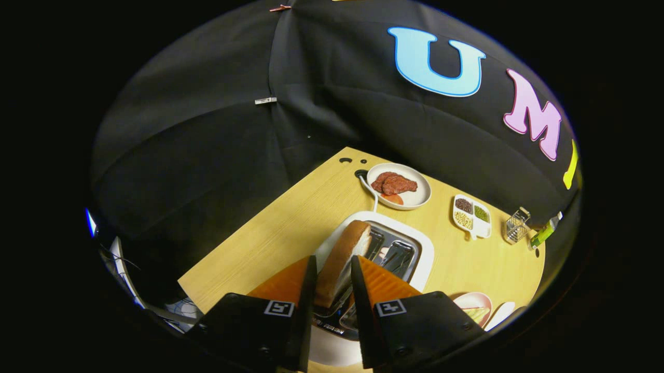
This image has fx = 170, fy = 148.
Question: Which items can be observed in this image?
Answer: The image shows a gripper, bread, a toaster, a table, plates, a divided dish, a metal grater-like object, a green bottle, a dark curtain and large letters.

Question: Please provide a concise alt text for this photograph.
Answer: A robotic gripper holds a slice of bread at a toaster on a wooden table.

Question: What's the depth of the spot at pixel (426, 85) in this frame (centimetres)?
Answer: About 38 cm.

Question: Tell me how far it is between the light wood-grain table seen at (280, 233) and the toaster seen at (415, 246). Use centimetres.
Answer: About 29 cm.

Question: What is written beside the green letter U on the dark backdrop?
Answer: The letter U is light blue, not green; a pink M is beside it.

